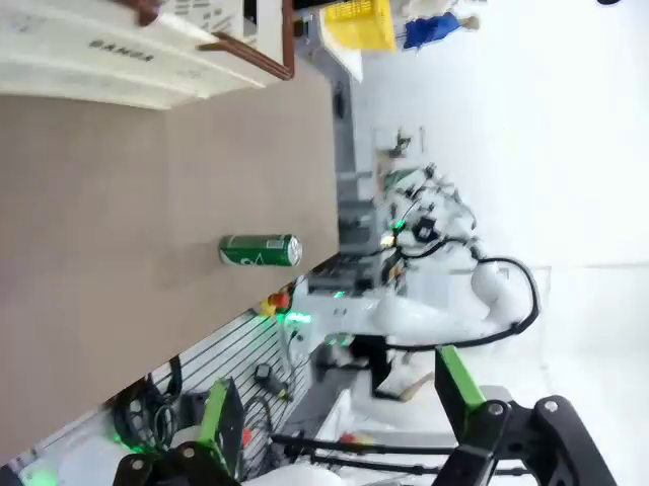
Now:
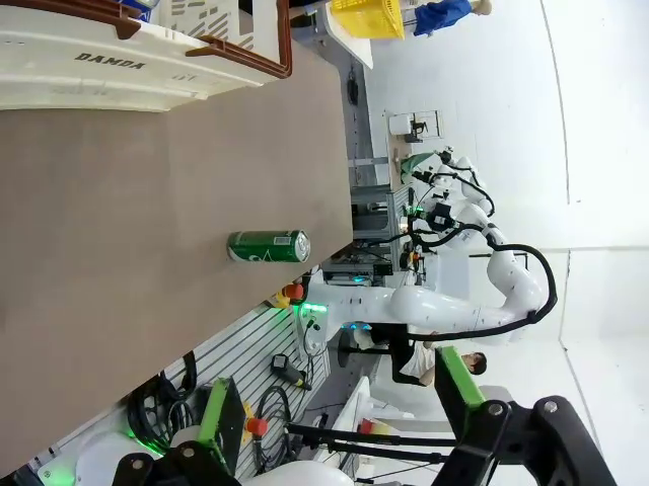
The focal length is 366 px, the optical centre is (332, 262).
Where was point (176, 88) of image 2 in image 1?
[180, 85]
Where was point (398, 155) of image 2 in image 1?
[381, 170]
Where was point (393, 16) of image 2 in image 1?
[386, 28]
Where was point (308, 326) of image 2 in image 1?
[292, 336]
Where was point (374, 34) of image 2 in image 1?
[366, 46]
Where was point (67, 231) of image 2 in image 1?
[62, 223]
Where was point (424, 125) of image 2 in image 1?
[409, 140]
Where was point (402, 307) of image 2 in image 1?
[387, 317]
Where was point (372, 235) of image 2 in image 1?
[354, 249]
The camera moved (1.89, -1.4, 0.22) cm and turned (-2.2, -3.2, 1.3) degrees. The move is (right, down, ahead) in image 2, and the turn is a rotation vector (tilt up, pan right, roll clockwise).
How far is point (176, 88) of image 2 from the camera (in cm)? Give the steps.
In image 1: (180, 85)
Lens distortion: too large to triangulate
Estimated depth ~ 35.3 cm
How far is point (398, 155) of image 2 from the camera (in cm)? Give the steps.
In image 1: (381, 170)
Lens distortion: small
With the camera's turn undone = (381, 170) rotated by (2.2, 3.2, -1.3) degrees = (400, 153)
Parallax in x = 400 - 398 = 2 px, too small to triangulate
Estimated depth ~ 285.3 cm
